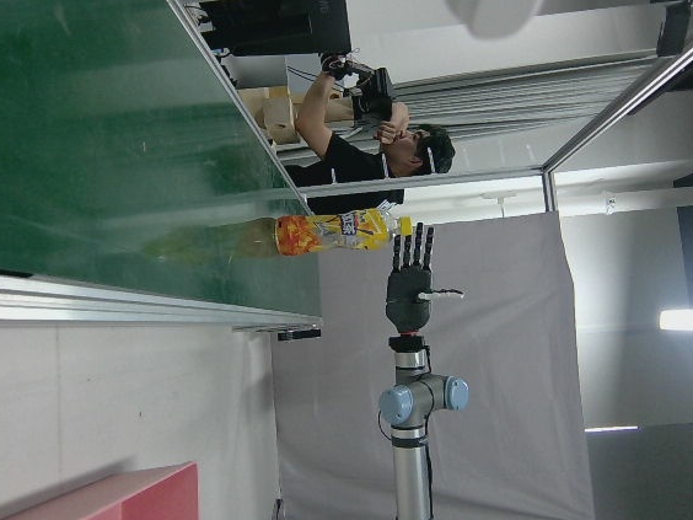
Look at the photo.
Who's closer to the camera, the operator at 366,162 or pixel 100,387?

Pixel 100,387.

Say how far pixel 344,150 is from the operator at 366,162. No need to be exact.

89 mm.

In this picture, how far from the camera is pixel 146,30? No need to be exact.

427 mm.

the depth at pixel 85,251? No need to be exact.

306 mm.

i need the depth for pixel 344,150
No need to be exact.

1986 mm.

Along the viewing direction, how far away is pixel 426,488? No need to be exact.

1259 mm.

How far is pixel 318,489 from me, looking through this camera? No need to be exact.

1737 mm.

